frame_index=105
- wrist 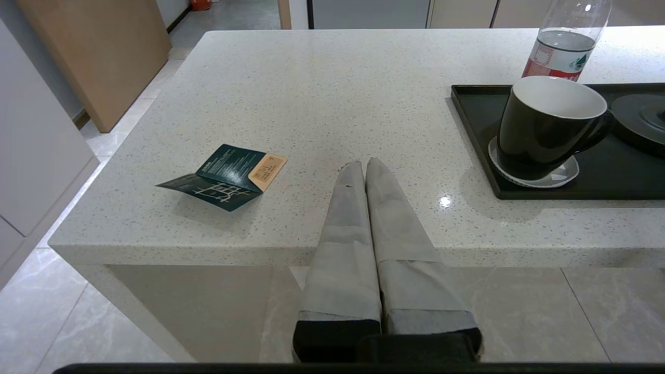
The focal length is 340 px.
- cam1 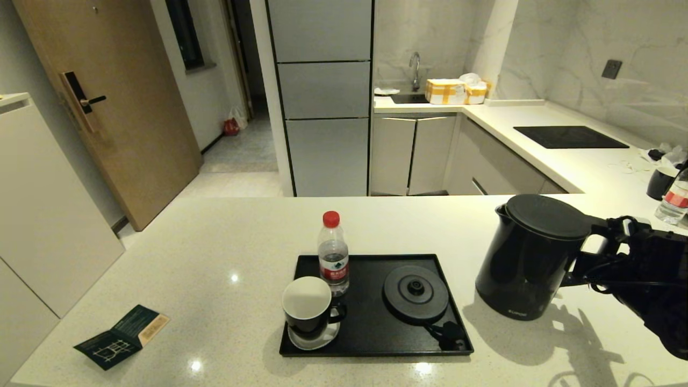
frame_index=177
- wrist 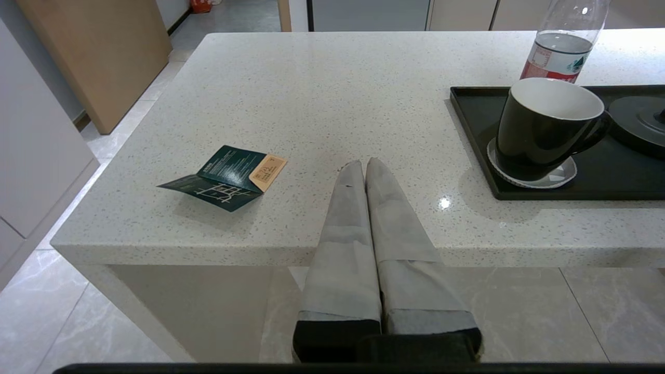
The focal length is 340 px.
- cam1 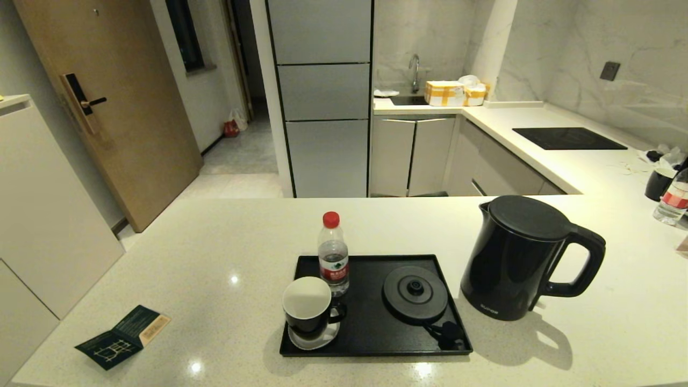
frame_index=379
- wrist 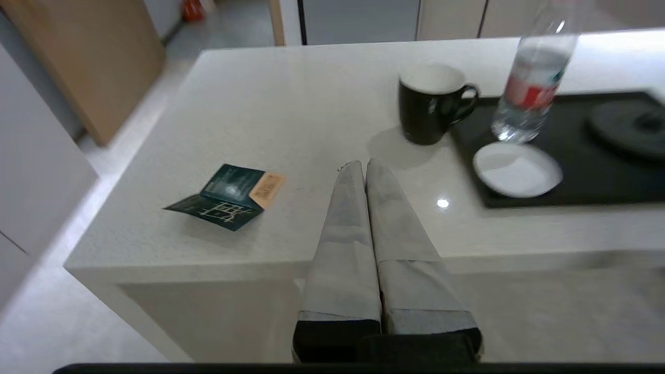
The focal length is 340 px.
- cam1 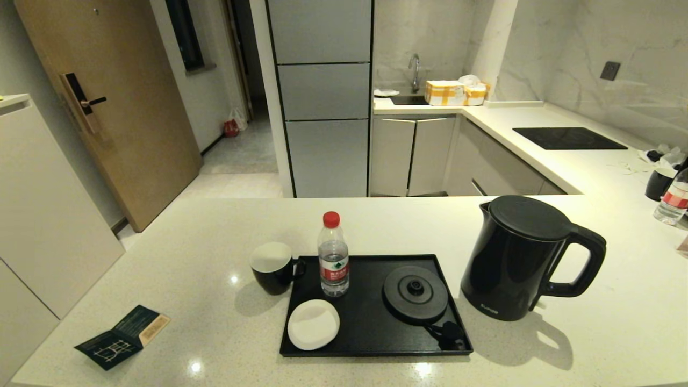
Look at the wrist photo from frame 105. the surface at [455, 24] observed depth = 1911 mm.
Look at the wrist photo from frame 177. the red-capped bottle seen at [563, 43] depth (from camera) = 396 mm.
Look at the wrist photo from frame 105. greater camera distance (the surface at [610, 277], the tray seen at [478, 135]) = The surface at [610, 277].
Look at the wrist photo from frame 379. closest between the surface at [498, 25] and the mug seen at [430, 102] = The mug seen at [430, 102].
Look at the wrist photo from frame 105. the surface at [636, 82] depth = 580 mm.
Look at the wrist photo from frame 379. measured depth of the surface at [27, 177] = 1401 mm.
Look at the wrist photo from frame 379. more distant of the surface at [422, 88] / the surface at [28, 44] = The surface at [28, 44].
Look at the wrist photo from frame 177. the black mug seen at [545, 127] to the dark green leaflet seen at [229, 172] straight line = 362 mm.
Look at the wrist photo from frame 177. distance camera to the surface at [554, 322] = 1120 mm.
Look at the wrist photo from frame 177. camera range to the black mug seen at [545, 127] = 344 mm.
